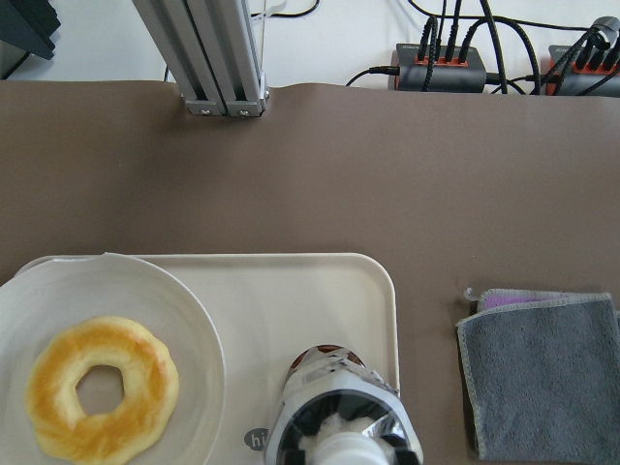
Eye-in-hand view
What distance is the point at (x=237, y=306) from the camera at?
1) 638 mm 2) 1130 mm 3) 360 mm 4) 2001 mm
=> 3
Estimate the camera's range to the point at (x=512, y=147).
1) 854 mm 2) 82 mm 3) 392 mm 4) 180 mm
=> 3
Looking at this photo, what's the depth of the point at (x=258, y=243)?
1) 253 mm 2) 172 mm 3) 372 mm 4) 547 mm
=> 3
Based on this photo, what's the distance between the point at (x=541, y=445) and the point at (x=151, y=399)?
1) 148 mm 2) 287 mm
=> 2
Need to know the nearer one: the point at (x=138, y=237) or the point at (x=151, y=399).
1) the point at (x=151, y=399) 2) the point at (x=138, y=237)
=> 1
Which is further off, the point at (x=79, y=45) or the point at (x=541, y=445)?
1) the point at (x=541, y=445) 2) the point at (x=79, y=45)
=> 2
